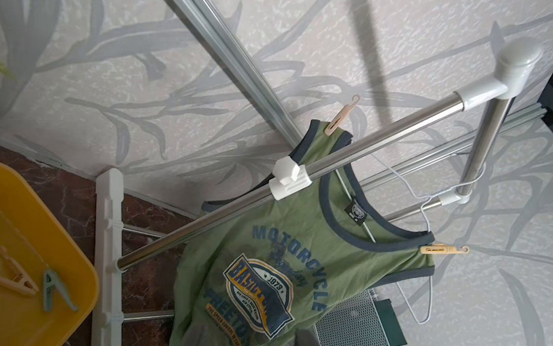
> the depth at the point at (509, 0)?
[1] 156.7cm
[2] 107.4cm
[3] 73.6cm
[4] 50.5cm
4
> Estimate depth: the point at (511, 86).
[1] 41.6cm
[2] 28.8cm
2
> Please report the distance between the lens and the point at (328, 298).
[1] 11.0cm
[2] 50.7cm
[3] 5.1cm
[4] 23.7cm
2
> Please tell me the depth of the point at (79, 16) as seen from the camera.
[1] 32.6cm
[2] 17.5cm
1
